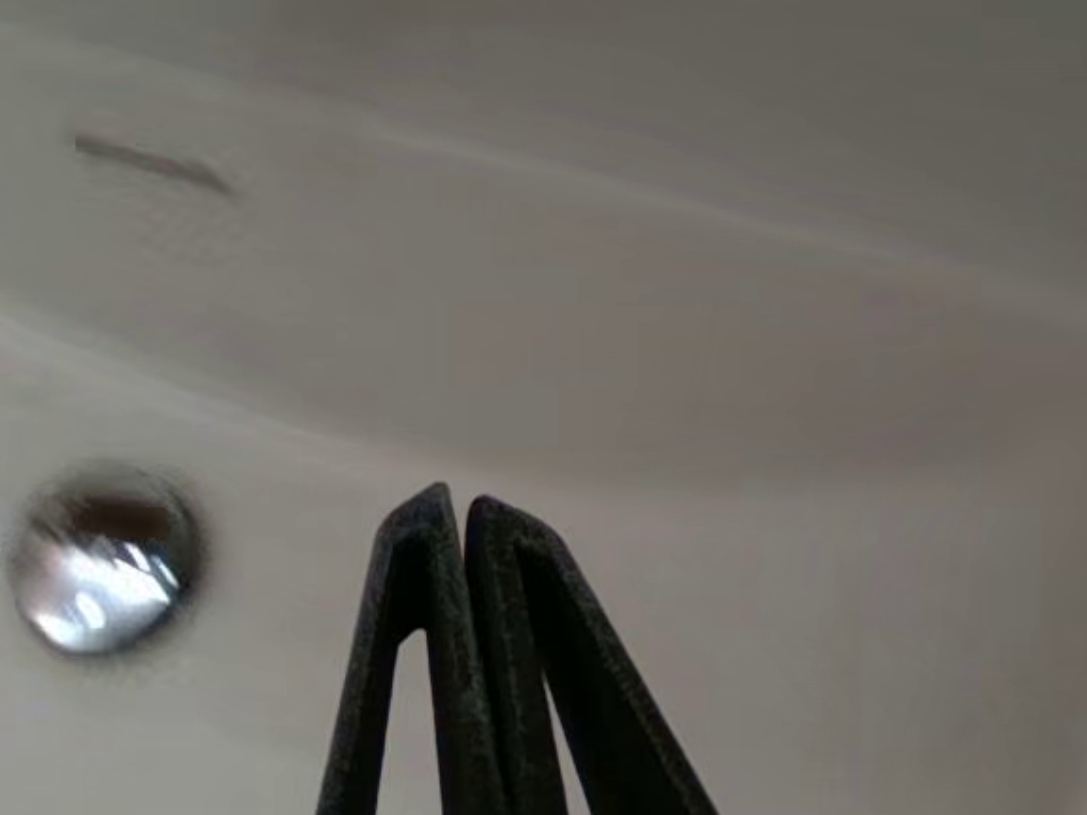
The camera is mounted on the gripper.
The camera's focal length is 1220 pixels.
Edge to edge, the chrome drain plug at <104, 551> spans 6.6 centimetres.
